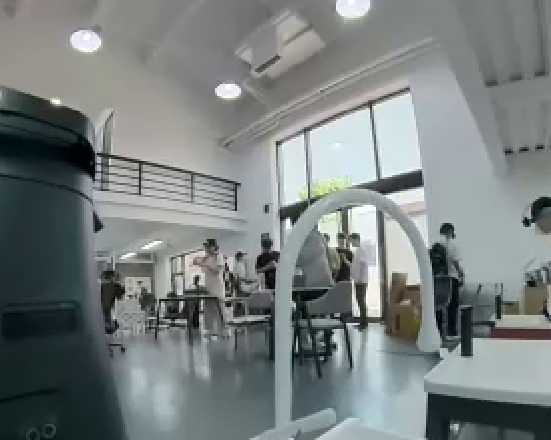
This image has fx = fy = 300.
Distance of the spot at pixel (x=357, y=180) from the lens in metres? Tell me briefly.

It's about 5.47 metres away.

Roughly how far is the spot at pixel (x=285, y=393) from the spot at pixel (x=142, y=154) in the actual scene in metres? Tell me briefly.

Close to 5.96 metres.

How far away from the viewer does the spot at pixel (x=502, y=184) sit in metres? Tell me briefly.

Roughly 3.71 metres from the viewpoint.

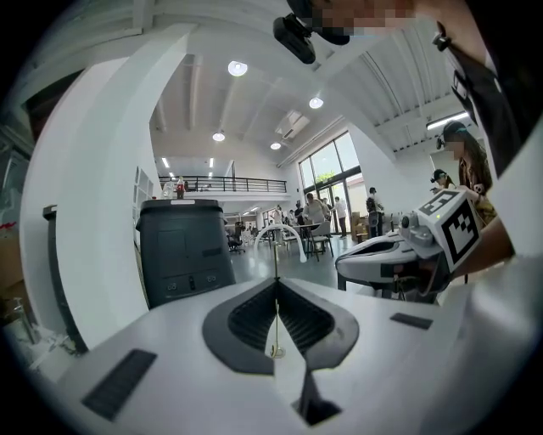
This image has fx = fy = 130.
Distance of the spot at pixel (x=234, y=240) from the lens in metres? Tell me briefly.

It's about 4.12 metres away.

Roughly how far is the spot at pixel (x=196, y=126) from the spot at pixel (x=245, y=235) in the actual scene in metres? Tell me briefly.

Close to 5.28 metres.

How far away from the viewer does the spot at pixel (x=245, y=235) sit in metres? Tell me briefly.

Roughly 5.72 metres from the viewpoint.

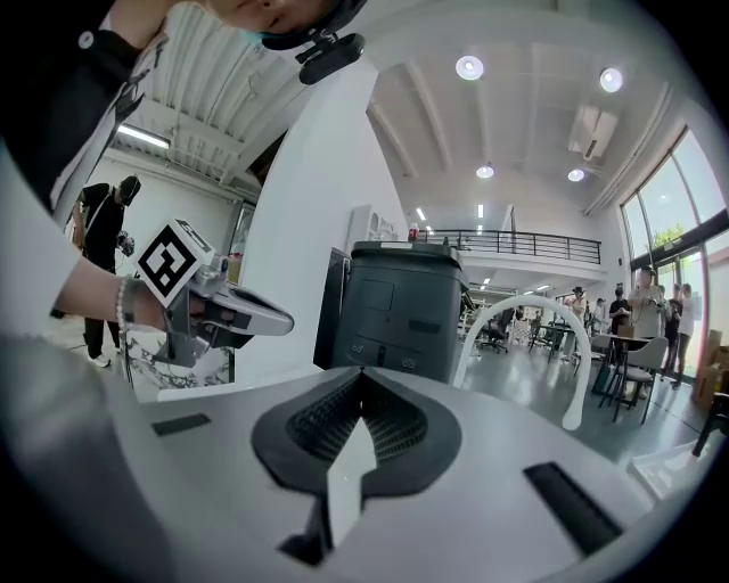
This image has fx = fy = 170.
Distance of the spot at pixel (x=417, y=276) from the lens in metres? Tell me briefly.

It's about 0.68 metres away.

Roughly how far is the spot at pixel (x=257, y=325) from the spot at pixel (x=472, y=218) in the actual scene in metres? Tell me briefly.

Close to 6.54 metres.

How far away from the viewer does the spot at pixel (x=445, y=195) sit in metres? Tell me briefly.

Roughly 5.02 metres from the viewpoint.

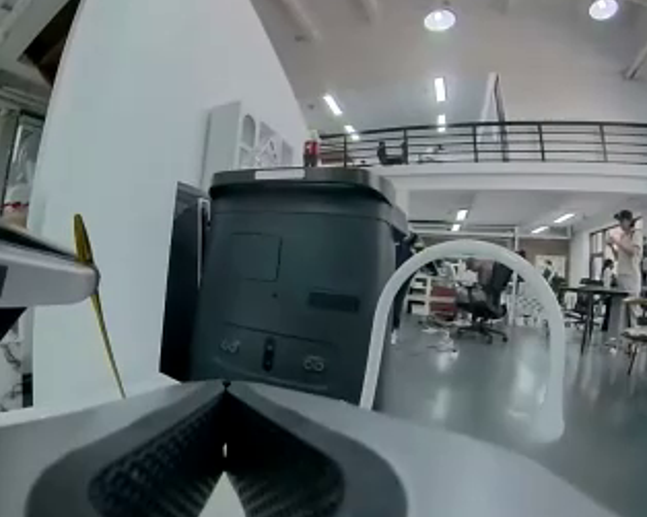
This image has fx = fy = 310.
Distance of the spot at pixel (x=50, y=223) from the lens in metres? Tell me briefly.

It's about 0.51 metres away.

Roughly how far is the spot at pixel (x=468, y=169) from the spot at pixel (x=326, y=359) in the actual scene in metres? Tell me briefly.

Close to 4.98 metres.

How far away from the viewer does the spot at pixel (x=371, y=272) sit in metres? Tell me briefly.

Roughly 0.78 metres from the viewpoint.

